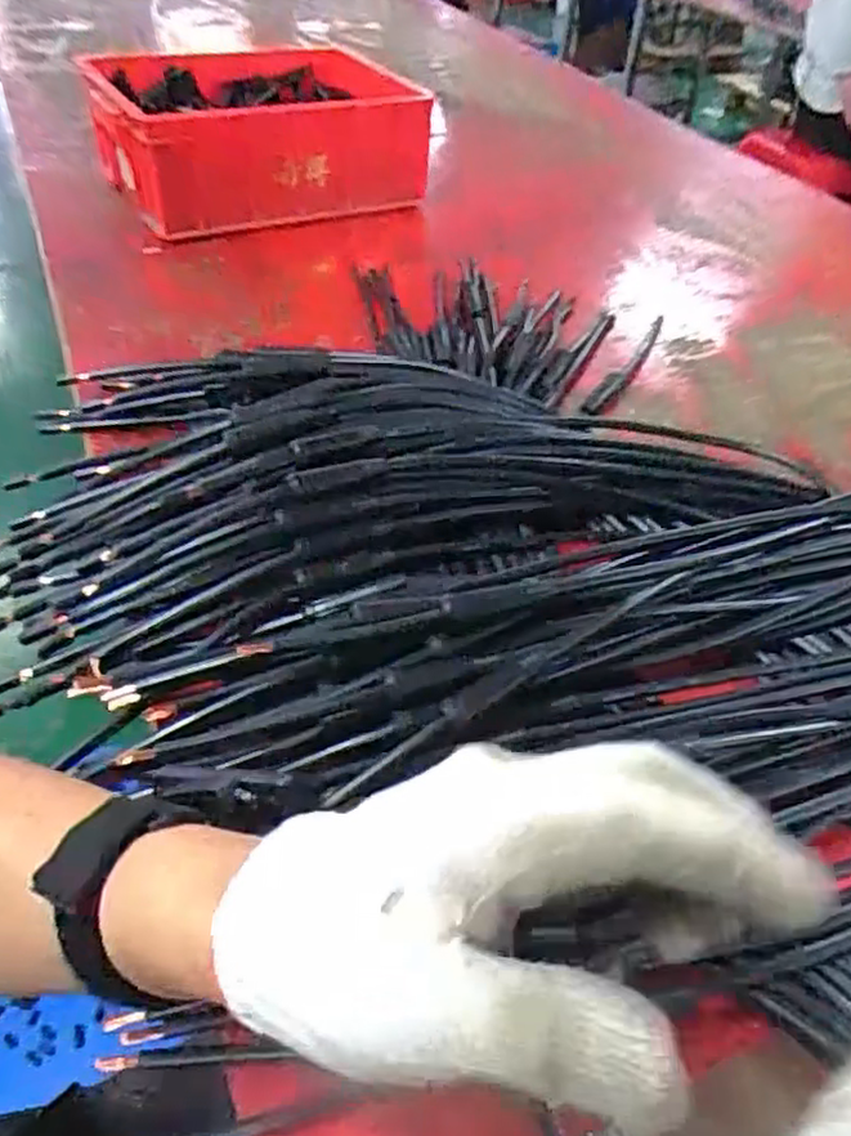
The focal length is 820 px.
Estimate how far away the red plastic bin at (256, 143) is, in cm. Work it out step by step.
Endpoints: (94, 145), (429, 131)
Real size ≈ 45.1 cm
Size in the image = sqrt((429 - 94)^2 + (145 - 131)^2) = 335 px
Distance from the camera = focal length * real size / size in the image = 820 * 45.1 / 335 = 110.4 cm
